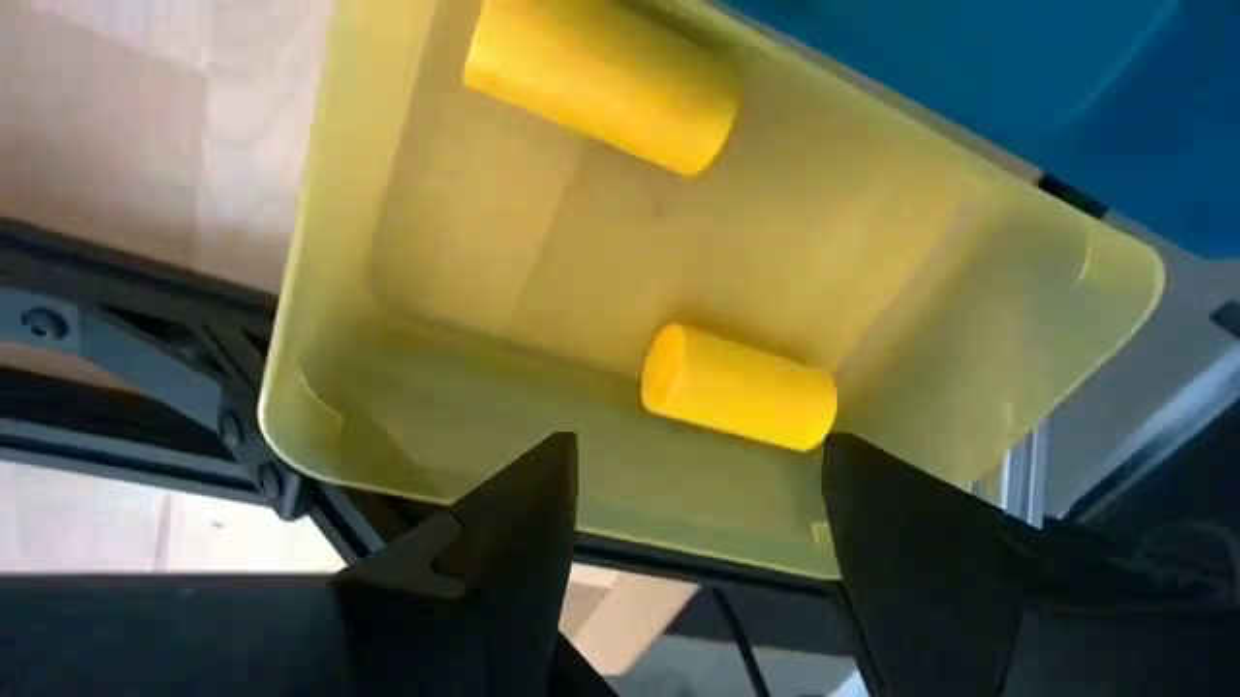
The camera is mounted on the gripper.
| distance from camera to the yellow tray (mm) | 193 |
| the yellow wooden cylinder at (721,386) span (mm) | 67 |
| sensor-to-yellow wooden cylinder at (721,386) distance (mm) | 202 |
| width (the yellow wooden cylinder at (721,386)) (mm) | 29 |
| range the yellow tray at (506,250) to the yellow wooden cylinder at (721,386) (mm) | 80 |
